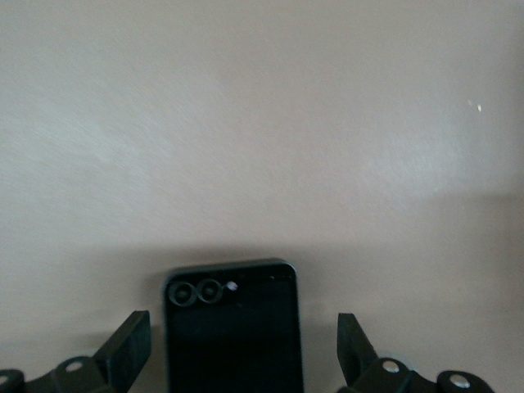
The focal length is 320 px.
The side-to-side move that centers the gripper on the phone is 0.004 m to the left.
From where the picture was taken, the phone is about 0.150 m away.
